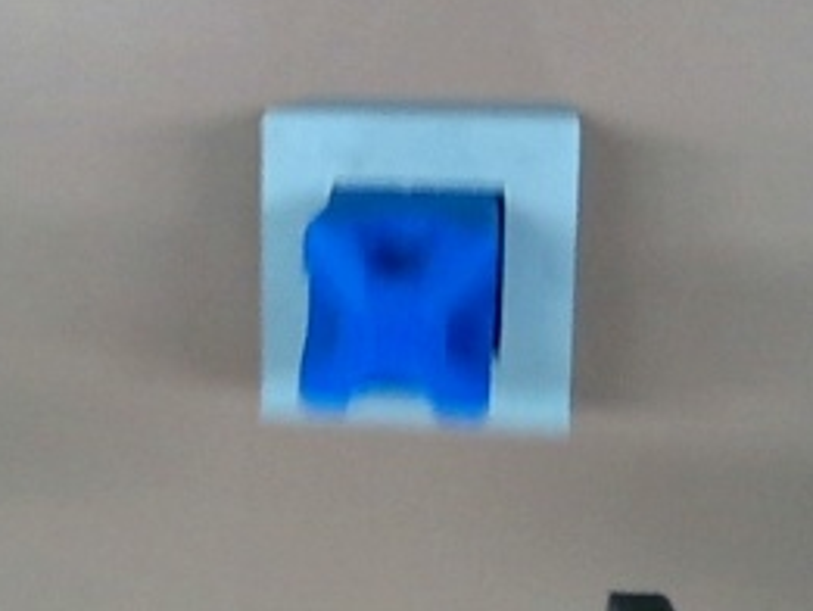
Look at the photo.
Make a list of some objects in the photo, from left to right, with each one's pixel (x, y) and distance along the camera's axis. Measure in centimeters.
- blue plastic block: [403, 282]; 34.2 cm
- light blue square box: [531, 154]; 34.4 cm

